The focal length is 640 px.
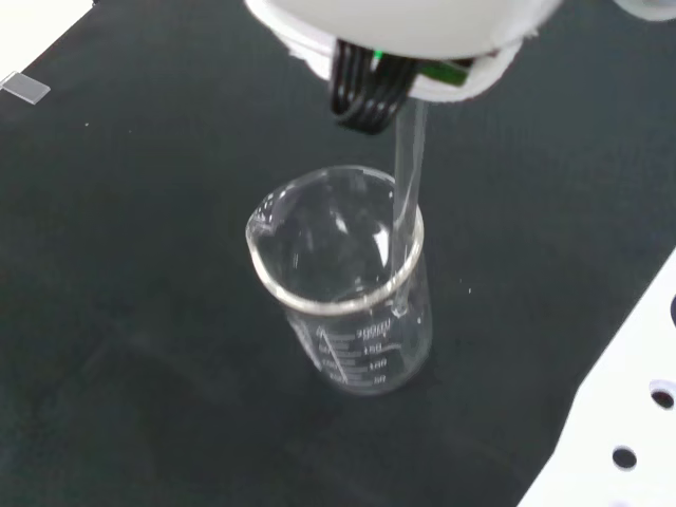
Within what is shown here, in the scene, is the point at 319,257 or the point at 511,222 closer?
the point at 319,257

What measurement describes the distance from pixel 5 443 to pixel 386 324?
0.218m

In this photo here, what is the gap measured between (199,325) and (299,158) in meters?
0.125

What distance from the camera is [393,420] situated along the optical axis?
30.7cm

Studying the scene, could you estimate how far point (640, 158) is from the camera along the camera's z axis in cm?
36.4

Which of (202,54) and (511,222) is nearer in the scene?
(511,222)

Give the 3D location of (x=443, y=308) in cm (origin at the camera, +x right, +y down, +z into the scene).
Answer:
(5.3, 2.8, 33.4)

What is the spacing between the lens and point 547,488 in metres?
0.279

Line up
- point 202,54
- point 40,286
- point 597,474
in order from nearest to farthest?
point 597,474
point 40,286
point 202,54

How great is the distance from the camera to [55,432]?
0.334m

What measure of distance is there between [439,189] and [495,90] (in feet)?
0.280

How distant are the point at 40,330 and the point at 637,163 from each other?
349 millimetres

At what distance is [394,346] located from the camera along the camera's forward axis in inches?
10.88

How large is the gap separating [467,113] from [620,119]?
0.088 metres

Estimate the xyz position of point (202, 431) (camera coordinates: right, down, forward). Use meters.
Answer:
(-0.069, 0.088, 0.320)

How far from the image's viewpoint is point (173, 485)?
308 mm

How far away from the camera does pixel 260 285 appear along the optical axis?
36.2 centimetres

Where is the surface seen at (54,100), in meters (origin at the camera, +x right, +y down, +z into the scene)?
(-0.212, -0.114, 0.482)

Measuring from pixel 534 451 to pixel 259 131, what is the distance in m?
0.261

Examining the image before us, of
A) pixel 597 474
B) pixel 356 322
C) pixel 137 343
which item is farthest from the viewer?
pixel 137 343

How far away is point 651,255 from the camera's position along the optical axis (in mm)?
331

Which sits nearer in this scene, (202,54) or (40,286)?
(40,286)

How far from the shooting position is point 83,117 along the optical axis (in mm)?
466
